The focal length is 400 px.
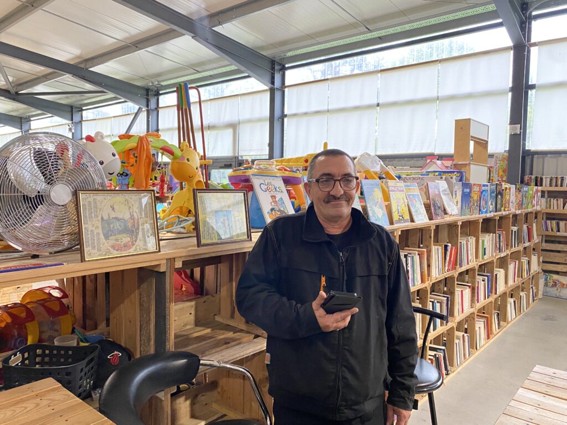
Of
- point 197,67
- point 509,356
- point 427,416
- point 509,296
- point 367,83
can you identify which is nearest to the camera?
point 427,416

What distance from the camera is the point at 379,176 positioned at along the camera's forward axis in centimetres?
339

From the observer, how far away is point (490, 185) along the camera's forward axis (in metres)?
4.49

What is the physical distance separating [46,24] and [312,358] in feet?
31.0

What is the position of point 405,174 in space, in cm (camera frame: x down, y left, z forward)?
(-42, -136, 445)

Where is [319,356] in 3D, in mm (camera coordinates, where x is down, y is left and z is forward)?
(532, -132, 1476)

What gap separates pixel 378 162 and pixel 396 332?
6.91ft

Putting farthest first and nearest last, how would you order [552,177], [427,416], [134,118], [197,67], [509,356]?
[134,118]
[197,67]
[552,177]
[509,356]
[427,416]

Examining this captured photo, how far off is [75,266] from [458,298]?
3.47m

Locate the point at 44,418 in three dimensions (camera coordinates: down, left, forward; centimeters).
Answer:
(48, 56, 93)

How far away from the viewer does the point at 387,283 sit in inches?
63.7

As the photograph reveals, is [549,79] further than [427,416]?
Yes

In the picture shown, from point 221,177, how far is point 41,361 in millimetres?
8631

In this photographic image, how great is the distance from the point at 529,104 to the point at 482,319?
4692 mm

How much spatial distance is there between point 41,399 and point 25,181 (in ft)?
2.20

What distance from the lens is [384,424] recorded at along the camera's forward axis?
166 cm

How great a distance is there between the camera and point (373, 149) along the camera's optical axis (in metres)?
8.86

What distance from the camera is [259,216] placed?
238 centimetres

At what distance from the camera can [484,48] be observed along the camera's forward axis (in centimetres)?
747

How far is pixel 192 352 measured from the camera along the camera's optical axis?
1.83 meters

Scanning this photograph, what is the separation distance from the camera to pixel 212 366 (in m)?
1.58

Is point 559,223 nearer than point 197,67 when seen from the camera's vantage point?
Yes

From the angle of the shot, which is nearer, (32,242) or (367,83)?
(32,242)
